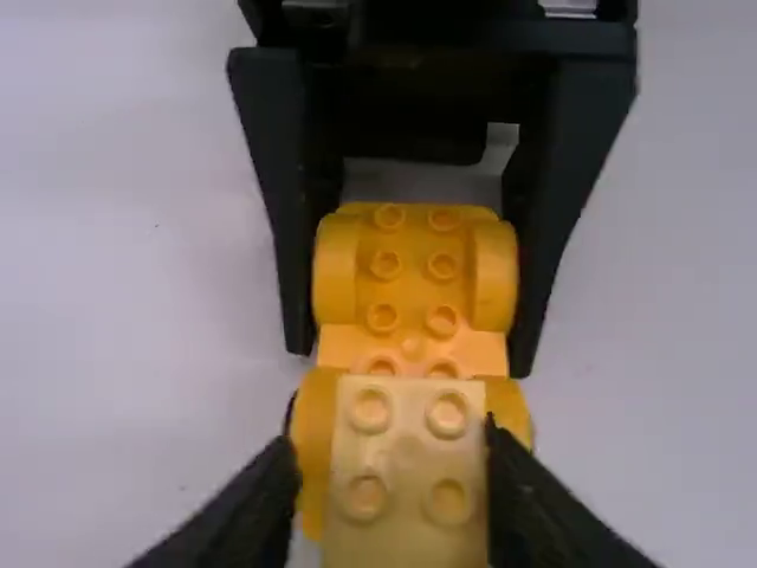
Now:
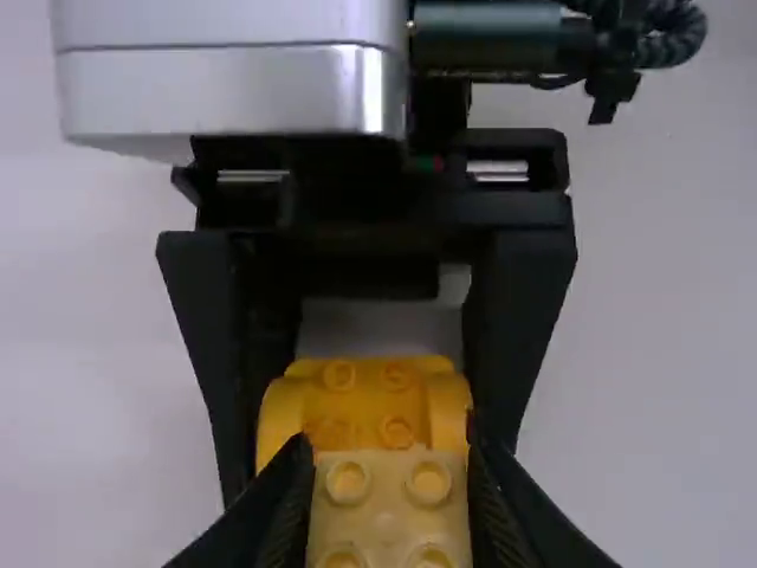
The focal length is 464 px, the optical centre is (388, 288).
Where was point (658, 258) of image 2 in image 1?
[710, 143]
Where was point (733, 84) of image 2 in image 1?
out of view
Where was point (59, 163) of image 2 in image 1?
[96, 35]
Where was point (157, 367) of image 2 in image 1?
[217, 230]
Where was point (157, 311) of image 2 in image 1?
[212, 180]
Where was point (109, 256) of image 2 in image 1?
[158, 127]
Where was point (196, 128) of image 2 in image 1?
moved
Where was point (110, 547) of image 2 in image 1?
[189, 382]
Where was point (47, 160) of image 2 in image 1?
[83, 31]
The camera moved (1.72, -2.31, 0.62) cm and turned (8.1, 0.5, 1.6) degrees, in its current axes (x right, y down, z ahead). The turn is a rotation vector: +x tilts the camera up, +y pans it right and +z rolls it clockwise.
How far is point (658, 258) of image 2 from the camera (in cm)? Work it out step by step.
In image 1: (710, 143)
Lens distortion: small
Corrected for the turn = (710, 143) rotated by (-8.1, -0.5, -1.6) degrees = (690, 205)
Parallax in y = 205 - 258 = -53 px
Pixels from centre = 205 - 288 = -83 px
Depth = (focal length * move down - pixels from centre * move ahead) / parallax = (464 * (-2.31) - (-83) * 0.62) / (-53) = (-1071.84 - (-51.46)) / (-53) = -1020.38 / (-53) = 19.3 cm
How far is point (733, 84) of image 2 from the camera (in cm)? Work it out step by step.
In image 1: out of view, so can't triangulate
Depth: about 24.8 cm
